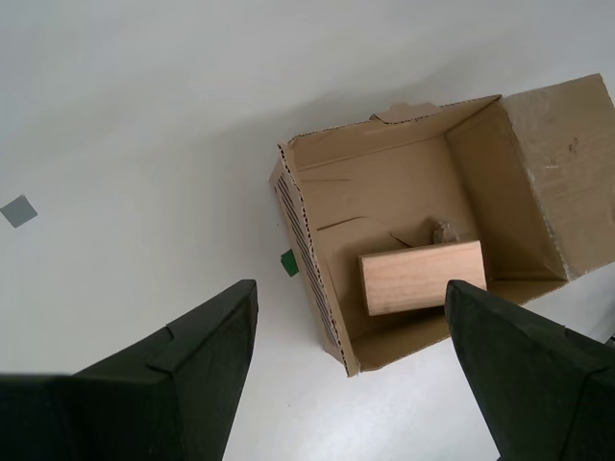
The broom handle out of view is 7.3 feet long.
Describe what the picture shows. An open cardboard box with a light wooden block inside sits on a pale surface, with two dark gripper fingers reaching in from the bottom of the view.
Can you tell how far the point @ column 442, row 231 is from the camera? 421 mm
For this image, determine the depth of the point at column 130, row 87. 387 mm
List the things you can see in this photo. There is an open cardboard box, a wooden block, a small grey square, a bit of something green and two dark gripper fingers on a pale surface.
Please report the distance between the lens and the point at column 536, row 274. 398 mm
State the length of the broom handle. The broom handle is 7.3 feet long.
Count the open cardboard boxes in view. There is one open cardboard box.
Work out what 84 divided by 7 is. It is 12.
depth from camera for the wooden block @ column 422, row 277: 381 mm
